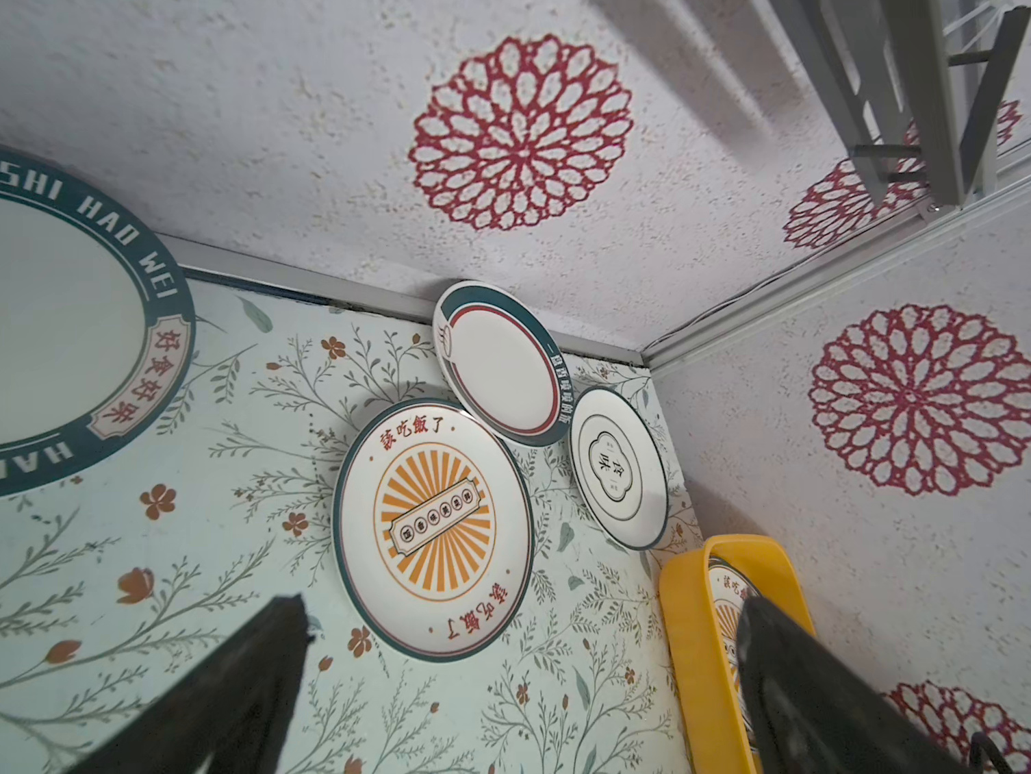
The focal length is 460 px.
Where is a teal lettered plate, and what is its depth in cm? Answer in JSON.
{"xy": [22, 322], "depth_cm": 24.0}
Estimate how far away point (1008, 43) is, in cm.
27.5
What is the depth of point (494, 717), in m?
0.336
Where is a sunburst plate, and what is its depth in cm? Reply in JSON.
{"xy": [430, 528], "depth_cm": 35.4}
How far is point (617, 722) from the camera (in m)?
0.409
